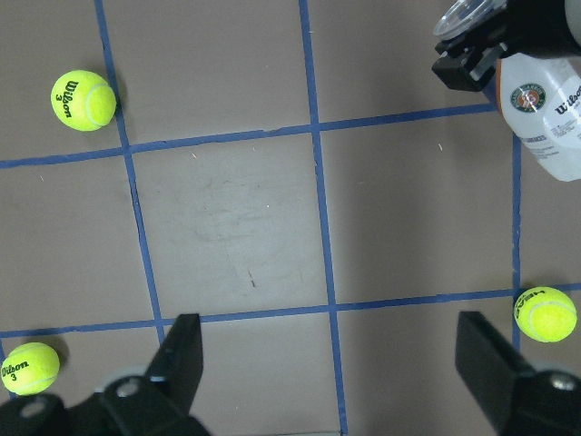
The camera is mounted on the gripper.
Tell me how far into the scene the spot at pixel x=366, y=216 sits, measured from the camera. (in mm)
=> Approx. 535 millimeters
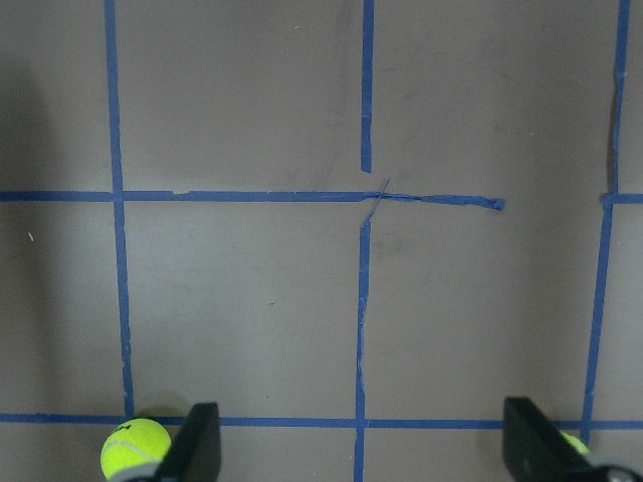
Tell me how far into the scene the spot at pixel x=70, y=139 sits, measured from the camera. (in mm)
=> Approx. 449 millimeters
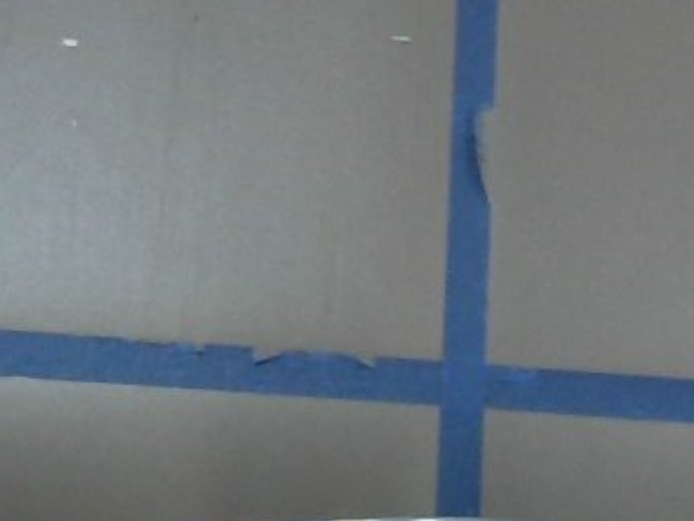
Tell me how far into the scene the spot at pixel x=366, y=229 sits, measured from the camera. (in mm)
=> Approx. 205 millimeters
